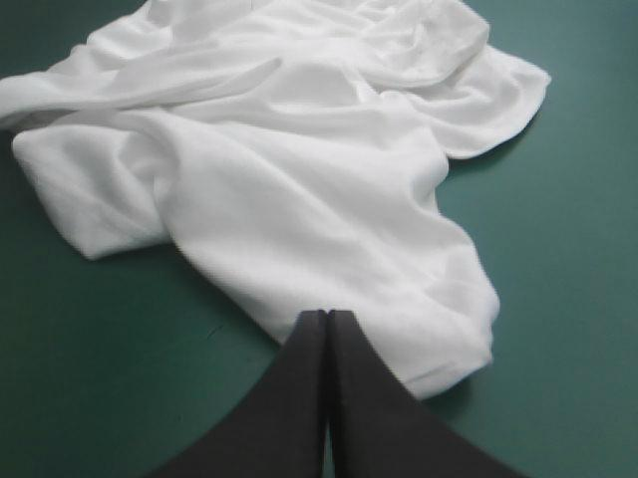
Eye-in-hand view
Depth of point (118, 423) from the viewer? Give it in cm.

approximately 15.2 centimeters

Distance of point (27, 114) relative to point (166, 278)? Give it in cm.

approximately 12.8 centimeters

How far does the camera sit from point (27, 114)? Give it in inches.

approximately 9.8 inches

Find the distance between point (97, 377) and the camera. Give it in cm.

approximately 16.1 centimeters

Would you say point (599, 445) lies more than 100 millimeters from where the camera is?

yes

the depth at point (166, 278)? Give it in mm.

approximately 191 millimeters

